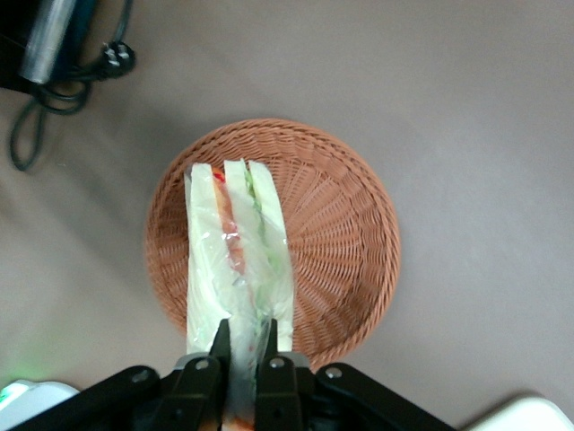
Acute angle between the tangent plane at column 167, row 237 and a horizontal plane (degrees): 58°
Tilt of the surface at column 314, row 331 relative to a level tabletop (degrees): 49°
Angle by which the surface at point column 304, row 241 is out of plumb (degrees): 85°
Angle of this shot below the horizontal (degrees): 78°
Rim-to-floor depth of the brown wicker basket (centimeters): 4.3 centimetres
